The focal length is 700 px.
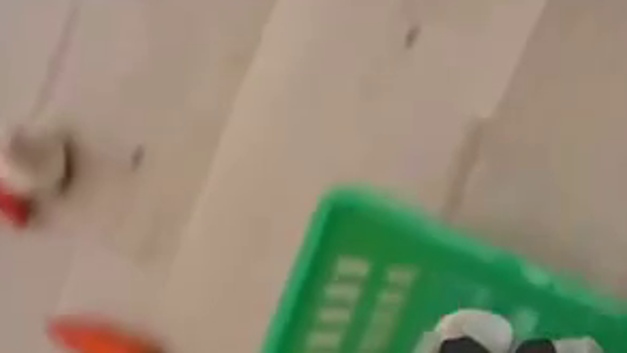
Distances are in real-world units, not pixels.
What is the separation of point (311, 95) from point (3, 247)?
15.3 centimetres

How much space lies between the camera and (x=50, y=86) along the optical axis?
0.307m

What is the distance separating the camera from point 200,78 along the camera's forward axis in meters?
0.270

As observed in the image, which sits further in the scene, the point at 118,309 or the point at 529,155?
the point at 118,309

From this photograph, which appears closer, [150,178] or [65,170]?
[150,178]

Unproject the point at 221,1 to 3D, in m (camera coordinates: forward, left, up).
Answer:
(0.270, 0.031, 0.063)

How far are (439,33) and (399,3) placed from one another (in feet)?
0.060

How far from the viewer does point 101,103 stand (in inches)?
11.50

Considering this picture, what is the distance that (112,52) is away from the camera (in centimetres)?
29.2

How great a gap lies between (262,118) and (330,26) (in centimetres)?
4.0

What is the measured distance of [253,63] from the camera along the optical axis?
0.259 meters

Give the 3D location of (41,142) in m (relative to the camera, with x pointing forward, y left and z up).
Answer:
(0.292, 0.103, 0.012)

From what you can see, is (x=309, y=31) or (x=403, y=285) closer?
(x=403, y=285)

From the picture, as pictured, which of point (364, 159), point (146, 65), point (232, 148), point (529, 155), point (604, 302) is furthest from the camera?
point (146, 65)

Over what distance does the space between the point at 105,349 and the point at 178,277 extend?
3.7cm

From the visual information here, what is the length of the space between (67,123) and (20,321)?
83mm

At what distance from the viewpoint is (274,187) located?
24.8 centimetres

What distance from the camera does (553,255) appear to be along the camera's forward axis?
19.7 centimetres

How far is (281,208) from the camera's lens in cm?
24.6

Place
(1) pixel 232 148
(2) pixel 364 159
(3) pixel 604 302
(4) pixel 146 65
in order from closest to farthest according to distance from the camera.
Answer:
(3) pixel 604 302
(2) pixel 364 159
(1) pixel 232 148
(4) pixel 146 65

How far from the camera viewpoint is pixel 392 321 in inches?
8.24

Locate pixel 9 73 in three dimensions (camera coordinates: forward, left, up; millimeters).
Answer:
(319, 123, 41)

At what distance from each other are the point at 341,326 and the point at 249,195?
78 mm
